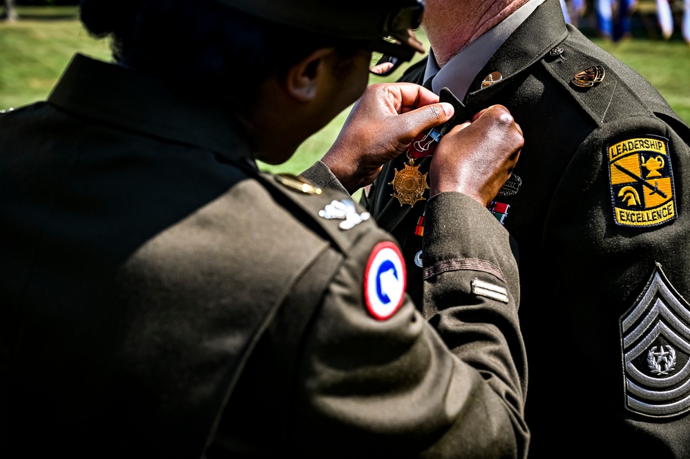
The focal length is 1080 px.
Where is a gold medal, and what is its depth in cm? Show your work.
Position in the image: (409, 184)
Edges: (406, 203), (412, 159)
Span in the image = sqrt((412 - 406)^2 + (203 - 159)^2) = 44 px
True span: about 4.0 cm
Distance from the camera = focal length * true span / span in the image = 1080 * 4.0 / 44 = 98.2 cm
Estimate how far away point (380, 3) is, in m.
0.690
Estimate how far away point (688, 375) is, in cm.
83.1
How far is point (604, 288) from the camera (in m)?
0.823
